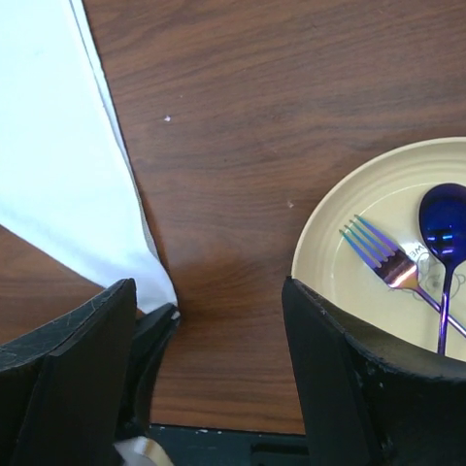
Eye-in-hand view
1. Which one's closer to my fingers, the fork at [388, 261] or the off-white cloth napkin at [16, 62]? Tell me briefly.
My pick is the fork.
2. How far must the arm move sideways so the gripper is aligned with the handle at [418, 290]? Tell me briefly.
Close to 14.4 centimeters to the right.
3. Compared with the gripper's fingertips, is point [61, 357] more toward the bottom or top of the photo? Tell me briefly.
Point [61, 357] is nearer the bottom of the photo than the gripper's fingertips.
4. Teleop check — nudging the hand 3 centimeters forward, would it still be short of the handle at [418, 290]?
yes
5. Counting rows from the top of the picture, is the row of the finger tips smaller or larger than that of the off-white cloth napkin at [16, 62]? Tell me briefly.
The row number is larger for the finger tips.
